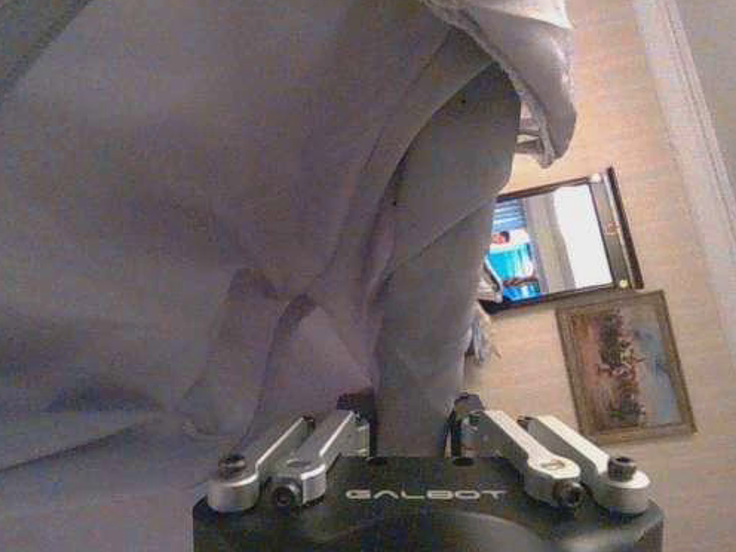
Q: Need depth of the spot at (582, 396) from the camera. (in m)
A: 3.40 m
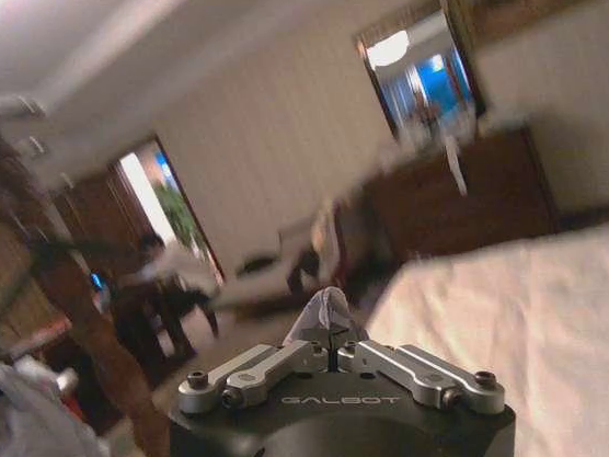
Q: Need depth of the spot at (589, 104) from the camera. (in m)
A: 2.92 m
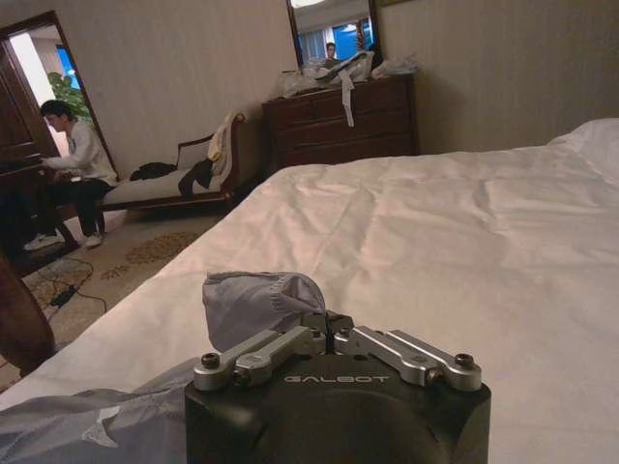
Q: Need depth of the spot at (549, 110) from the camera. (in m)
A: 2.98 m
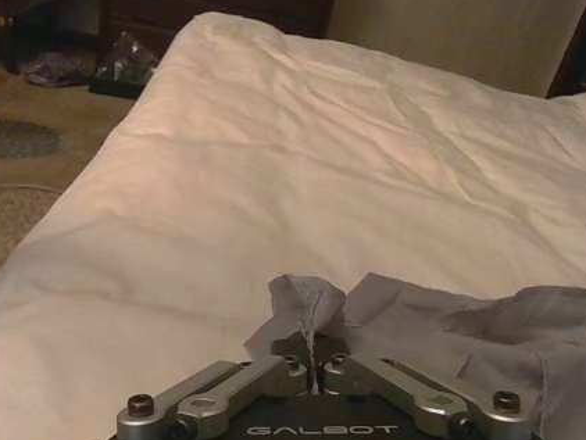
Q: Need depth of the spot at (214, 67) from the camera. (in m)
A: 1.00 m
